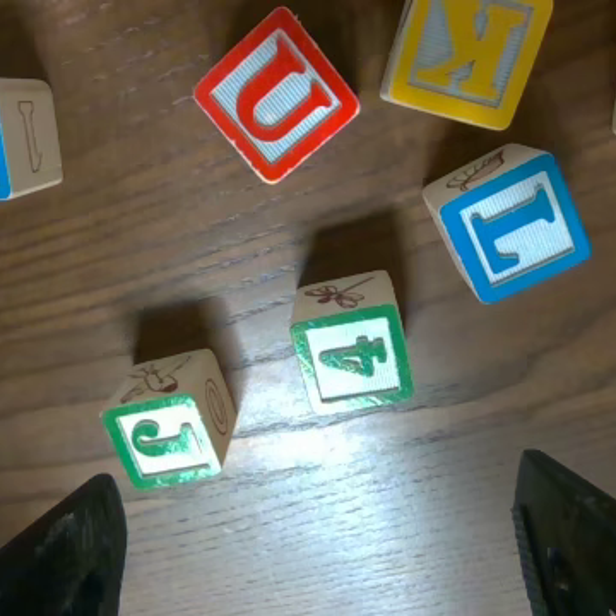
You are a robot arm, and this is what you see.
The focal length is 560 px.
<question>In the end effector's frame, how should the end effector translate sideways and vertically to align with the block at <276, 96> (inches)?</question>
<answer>You'd move 0.3 in left and 2.4 in up.</answer>
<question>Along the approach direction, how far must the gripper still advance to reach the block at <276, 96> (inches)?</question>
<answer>Close to 2.7 in.</answer>
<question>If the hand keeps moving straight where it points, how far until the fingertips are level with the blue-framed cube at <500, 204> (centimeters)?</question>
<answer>6.5 cm ahead.</answer>
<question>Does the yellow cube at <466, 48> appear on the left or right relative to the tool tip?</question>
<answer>It's right for the yellow cube at <466, 48>.</answer>
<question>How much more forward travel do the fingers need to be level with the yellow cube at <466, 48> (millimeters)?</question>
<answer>Roughly 67 mm ahead of the tips.</answer>
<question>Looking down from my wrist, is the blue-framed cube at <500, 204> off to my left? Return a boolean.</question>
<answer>false</answer>
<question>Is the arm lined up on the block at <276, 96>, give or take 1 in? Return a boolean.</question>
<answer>false</answer>
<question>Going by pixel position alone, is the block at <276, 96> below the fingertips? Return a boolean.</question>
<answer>False.</answer>
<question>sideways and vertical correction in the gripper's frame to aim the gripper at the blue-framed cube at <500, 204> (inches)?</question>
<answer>You'd move 1.9 in right and 1.4 in up.</answer>
